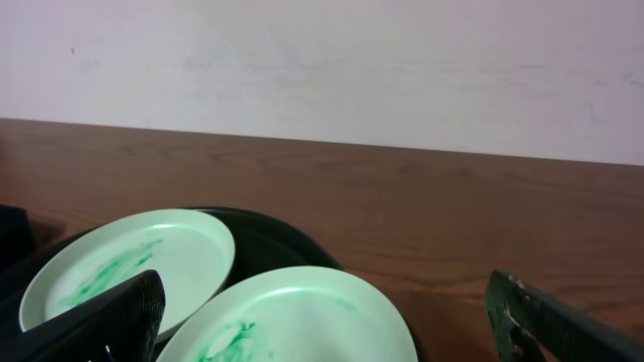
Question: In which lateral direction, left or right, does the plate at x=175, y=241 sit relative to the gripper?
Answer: left

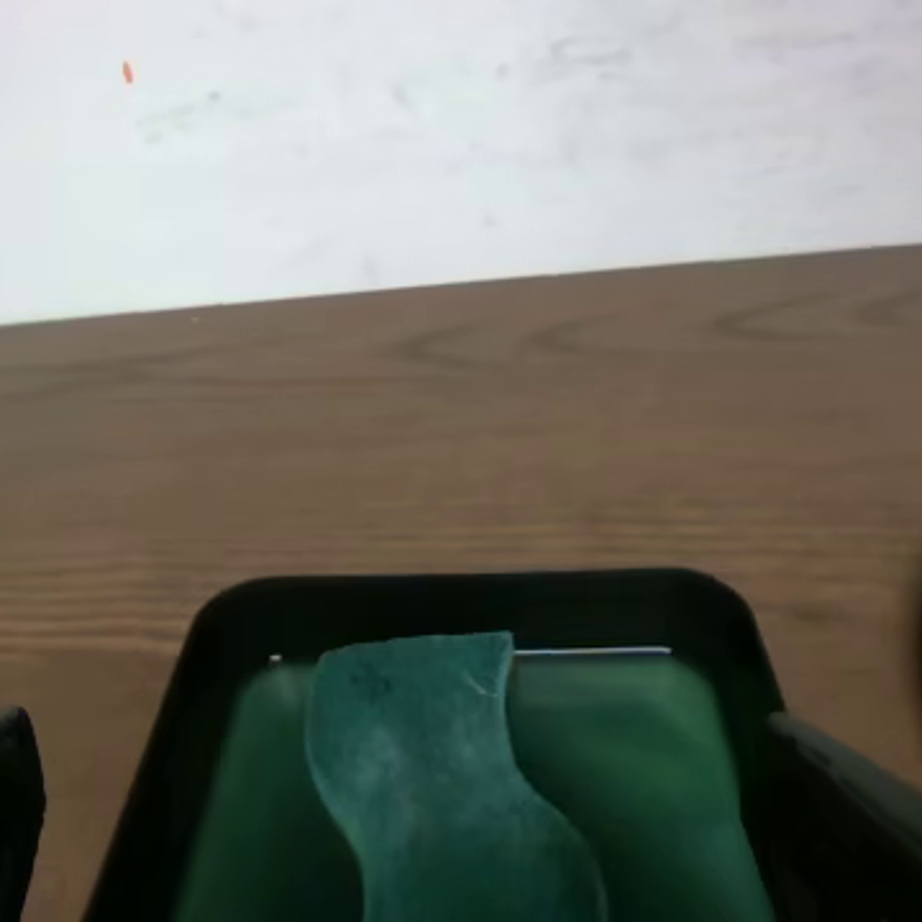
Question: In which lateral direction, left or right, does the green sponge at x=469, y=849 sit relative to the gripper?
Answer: right

